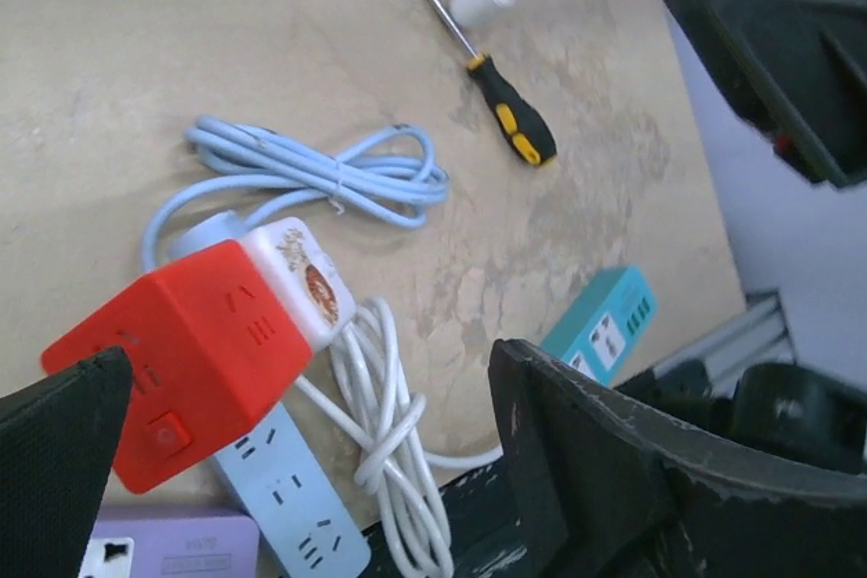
Q: Looking at the image, how far left or right of the fingertips is the screwdriver at pixel 519,118? No need to be exact. Write numbers in words.
A: right six inches
Q: gripper pushed 5.5 inches where it points... still short of the screwdriver at pixel 519,118?
A: yes
